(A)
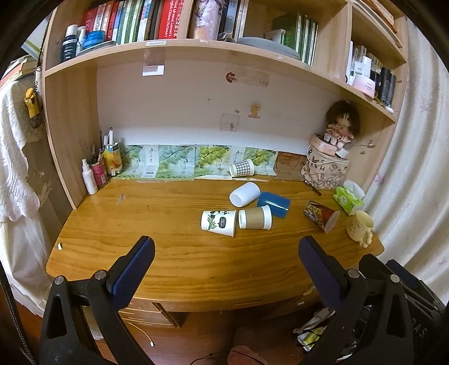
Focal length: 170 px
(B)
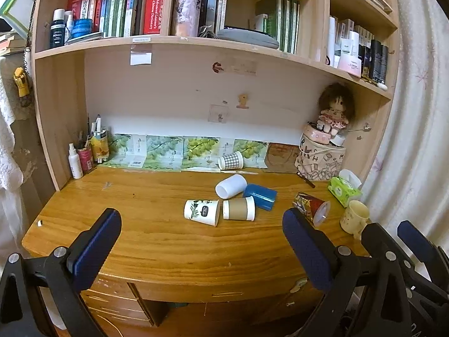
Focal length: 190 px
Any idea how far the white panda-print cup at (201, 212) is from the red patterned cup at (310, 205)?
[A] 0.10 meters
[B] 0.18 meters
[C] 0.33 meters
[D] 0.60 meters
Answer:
C
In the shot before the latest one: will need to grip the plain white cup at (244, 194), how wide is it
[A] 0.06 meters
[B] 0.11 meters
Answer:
A
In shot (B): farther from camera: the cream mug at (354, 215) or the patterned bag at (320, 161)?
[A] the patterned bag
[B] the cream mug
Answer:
A
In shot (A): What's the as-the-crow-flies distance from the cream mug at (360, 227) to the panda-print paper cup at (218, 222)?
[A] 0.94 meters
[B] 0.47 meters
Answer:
B
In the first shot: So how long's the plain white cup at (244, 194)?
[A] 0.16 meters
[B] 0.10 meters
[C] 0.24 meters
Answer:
B
